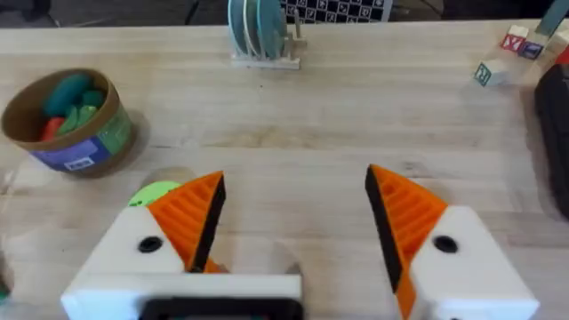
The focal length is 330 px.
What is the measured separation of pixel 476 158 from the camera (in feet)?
1.483

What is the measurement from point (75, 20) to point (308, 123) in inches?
106.85

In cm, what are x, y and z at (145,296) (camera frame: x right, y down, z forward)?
(-4.2, 4.1, 9.5)

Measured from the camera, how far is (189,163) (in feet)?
1.571

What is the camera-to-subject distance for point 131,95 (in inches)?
22.49

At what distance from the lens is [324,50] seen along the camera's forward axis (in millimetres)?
610

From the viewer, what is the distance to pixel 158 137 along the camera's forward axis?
511 mm

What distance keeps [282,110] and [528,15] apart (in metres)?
2.109

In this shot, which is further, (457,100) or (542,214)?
(457,100)

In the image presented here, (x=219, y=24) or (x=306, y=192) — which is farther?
(x=219, y=24)

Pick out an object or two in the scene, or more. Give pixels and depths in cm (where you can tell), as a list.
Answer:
- bucket (70, 120): 41.6 cm
- green disc (153, 193)
- wooden table (356, 116): 51.0 cm

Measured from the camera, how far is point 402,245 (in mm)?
120

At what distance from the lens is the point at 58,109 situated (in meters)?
0.463

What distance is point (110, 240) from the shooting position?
119mm

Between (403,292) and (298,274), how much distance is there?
0.931 ft

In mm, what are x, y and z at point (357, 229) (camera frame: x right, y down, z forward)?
(86, 93, 405)

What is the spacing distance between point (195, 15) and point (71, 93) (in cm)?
196.5

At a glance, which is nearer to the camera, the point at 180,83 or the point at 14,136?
the point at 14,136
